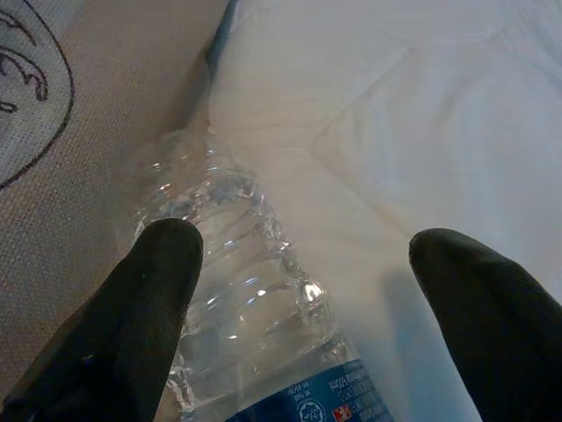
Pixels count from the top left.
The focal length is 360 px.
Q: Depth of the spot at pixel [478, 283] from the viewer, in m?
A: 0.074 meters.
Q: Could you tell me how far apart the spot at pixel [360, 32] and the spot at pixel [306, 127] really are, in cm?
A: 7.5 centimeters.
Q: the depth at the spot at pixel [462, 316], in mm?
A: 80 millimeters.
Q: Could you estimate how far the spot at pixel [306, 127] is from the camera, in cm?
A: 18.4 centimeters.
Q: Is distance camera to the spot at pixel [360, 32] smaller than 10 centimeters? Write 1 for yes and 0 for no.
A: 0
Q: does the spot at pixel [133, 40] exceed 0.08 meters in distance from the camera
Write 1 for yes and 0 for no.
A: 1
